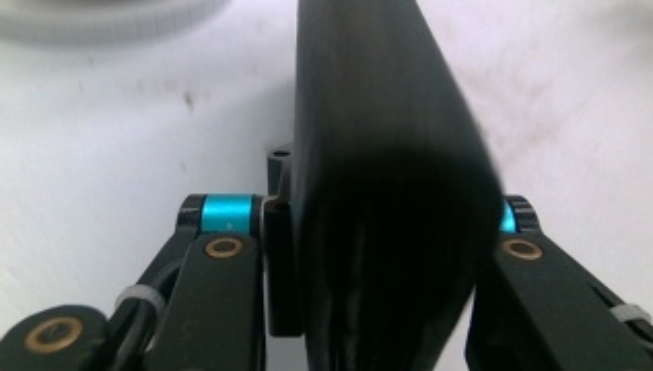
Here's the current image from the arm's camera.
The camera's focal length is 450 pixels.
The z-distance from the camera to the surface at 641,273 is 19 centimeters.
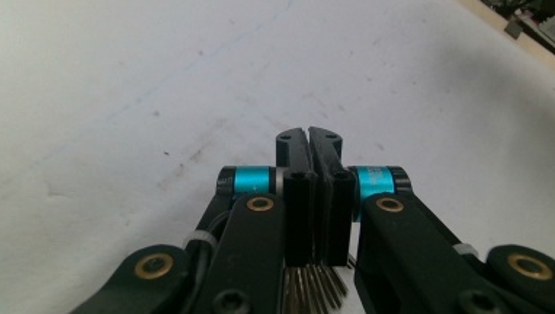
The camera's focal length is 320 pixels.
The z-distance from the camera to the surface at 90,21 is 16 centimeters.
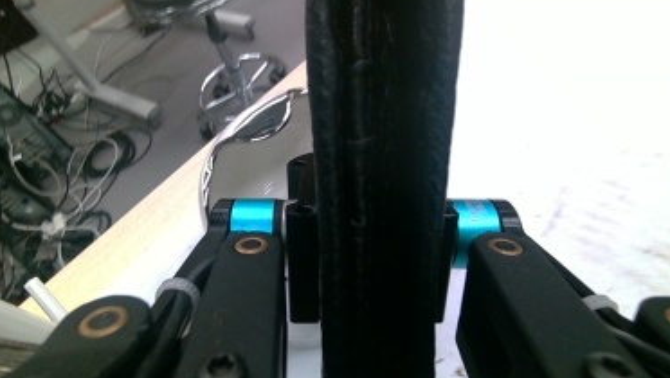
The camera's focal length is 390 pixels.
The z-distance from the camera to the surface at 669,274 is 25 centimeters.
